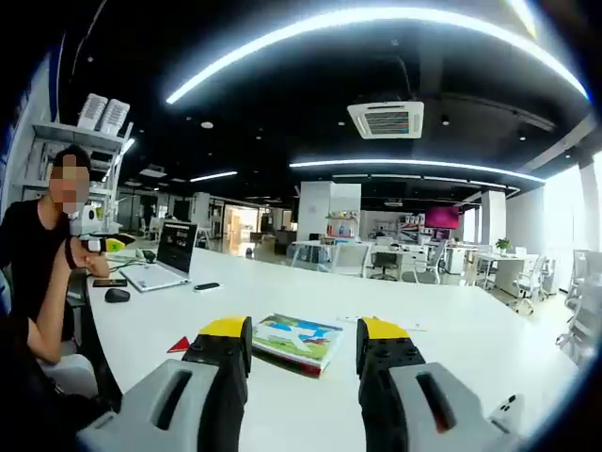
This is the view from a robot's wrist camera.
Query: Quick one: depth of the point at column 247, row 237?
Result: 4.88 m or so.
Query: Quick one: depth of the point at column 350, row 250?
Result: 2.21 m or so.
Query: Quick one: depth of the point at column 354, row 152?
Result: 3.38 m or so.
